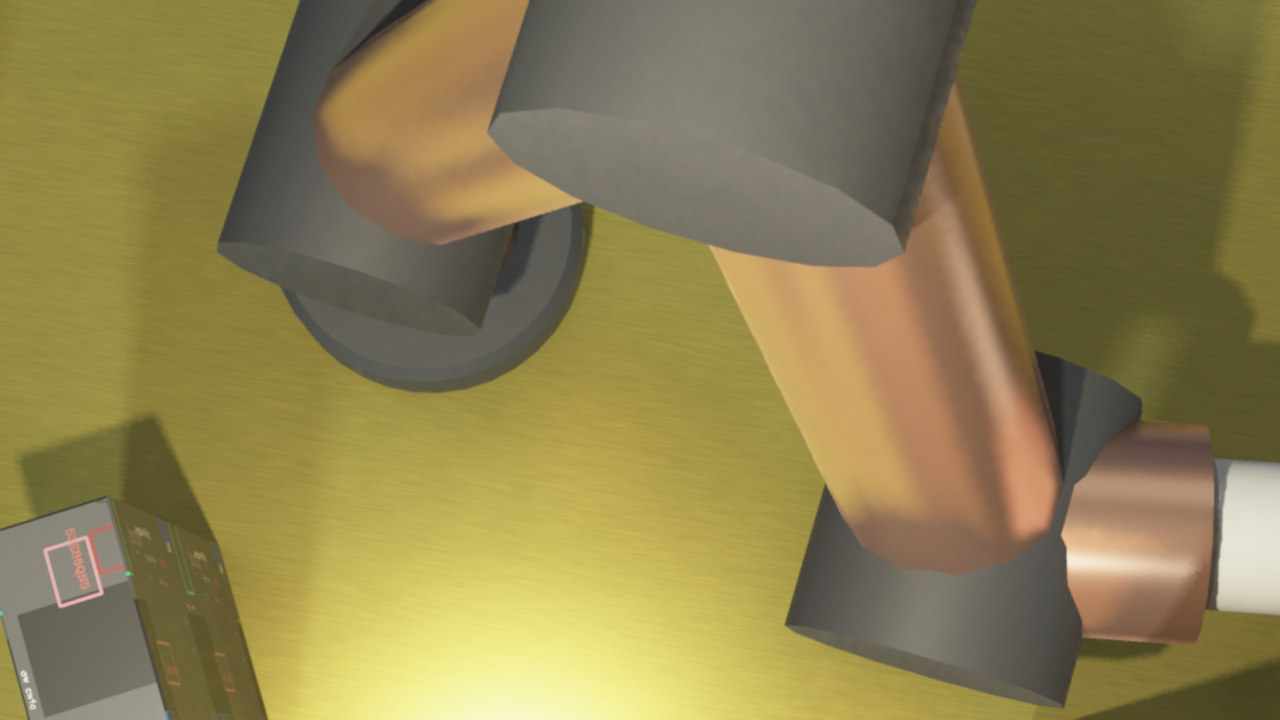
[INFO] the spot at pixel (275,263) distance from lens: 69.8 centimeters
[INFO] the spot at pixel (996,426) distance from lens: 58.3 centimeters
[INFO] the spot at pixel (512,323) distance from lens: 81.1 centimeters
